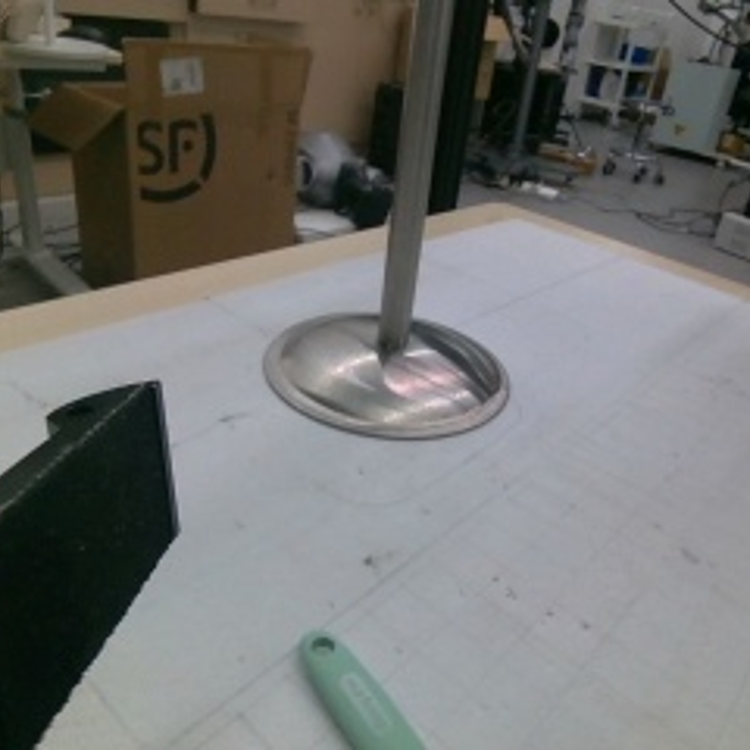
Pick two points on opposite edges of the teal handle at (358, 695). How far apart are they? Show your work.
Actual span ≈ 1.8 cm
Edges: (332, 716), (377, 682)
Apparent span = √((377 − 332)² + (716 − 682)²) = 56 px
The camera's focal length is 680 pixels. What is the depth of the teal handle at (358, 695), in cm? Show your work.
Distance from the camera = focal length × actual span / apparent span = 680 × 1.8 / 56 = 21.9 cm
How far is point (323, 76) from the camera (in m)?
3.229
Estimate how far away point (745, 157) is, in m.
5.216
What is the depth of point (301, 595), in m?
0.262
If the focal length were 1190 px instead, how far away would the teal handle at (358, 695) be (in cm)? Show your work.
Distance from the camera = focal length × actual span / apparent span = 1190 × 1.8 / 56 = 38.2 cm
